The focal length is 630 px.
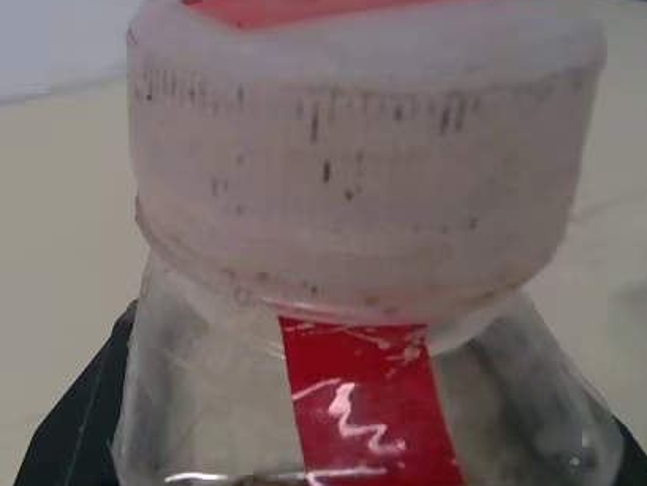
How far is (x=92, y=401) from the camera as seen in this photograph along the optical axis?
0.220 feet

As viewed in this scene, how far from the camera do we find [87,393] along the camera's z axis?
69mm

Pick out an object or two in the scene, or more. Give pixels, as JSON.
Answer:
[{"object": "white cap", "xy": [366, 144]}, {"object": "red label strip", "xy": [382, 483]}]

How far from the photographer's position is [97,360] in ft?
0.236

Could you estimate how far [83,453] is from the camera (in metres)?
0.061

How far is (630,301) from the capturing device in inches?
10.83
